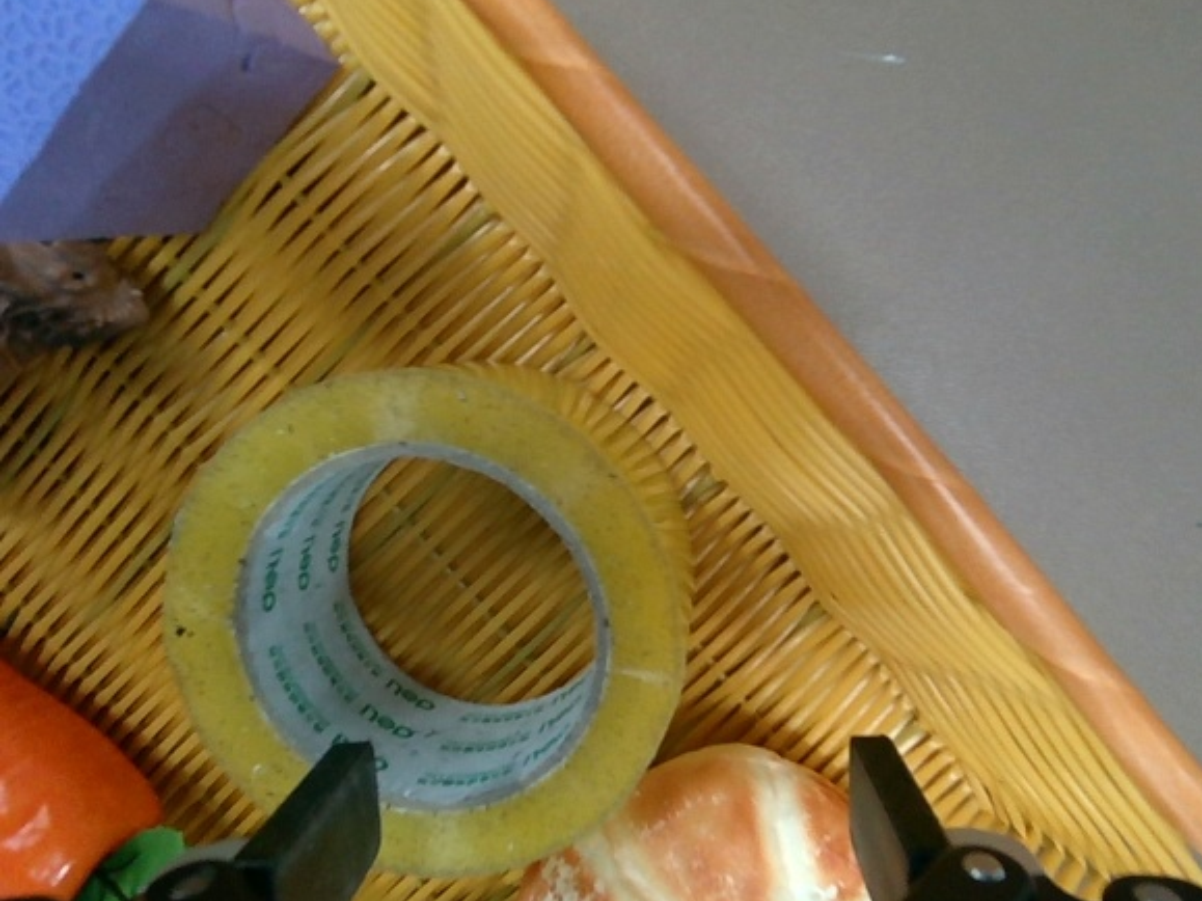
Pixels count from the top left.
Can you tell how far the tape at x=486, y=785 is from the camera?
0.178 m
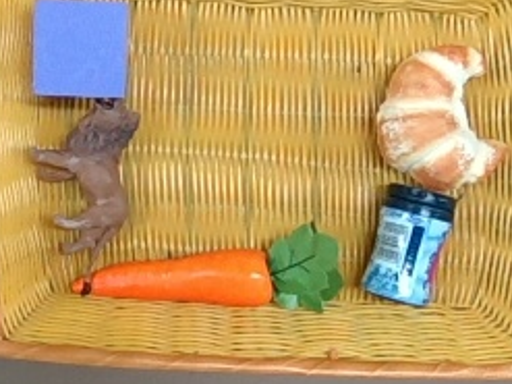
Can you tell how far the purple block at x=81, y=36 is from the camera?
0.508 m
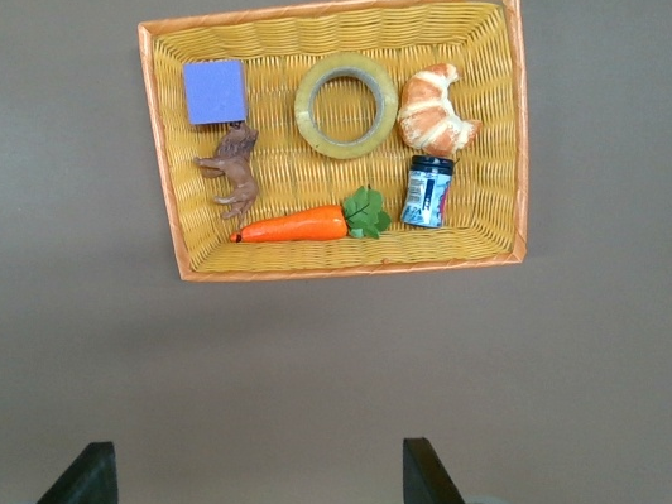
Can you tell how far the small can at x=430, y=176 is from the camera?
0.542 m
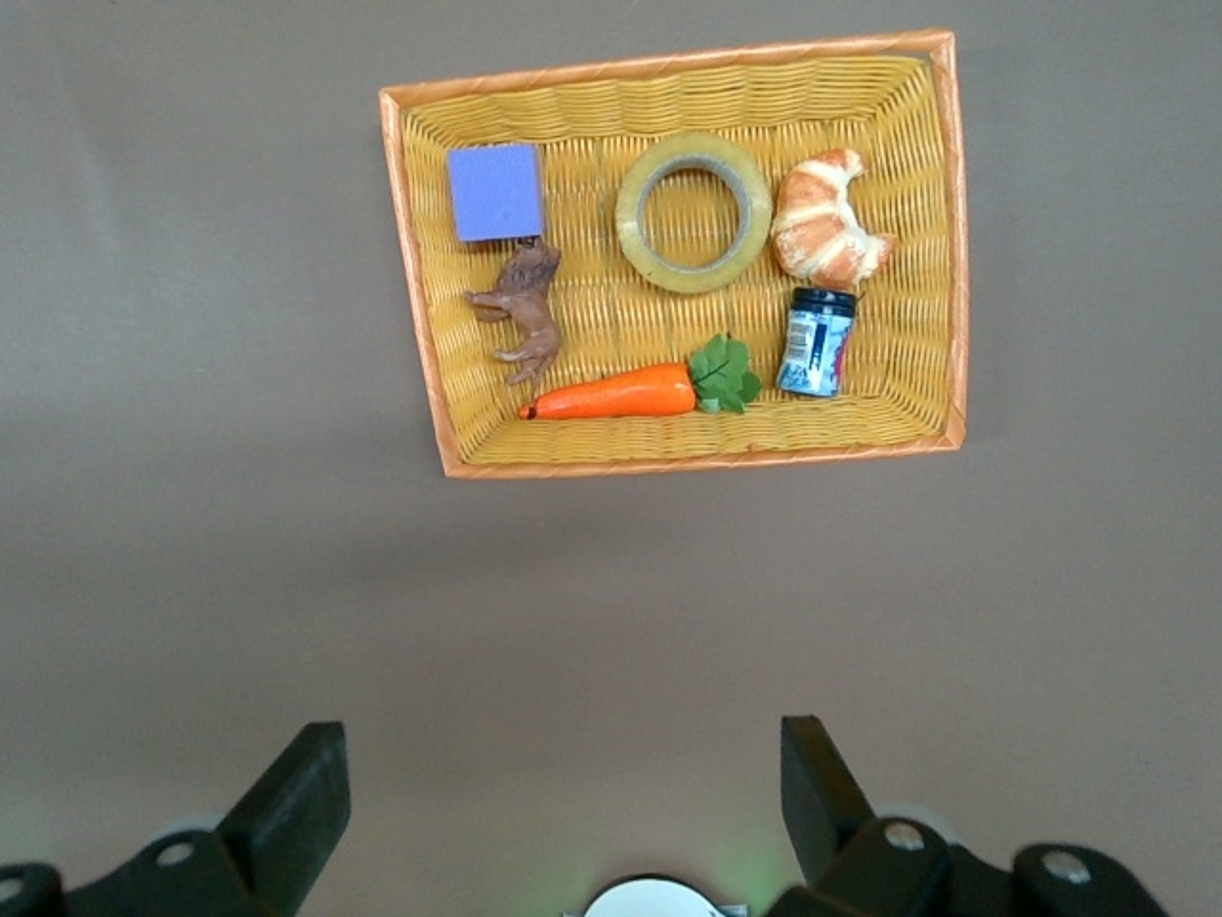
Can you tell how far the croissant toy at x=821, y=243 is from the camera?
0.528 m
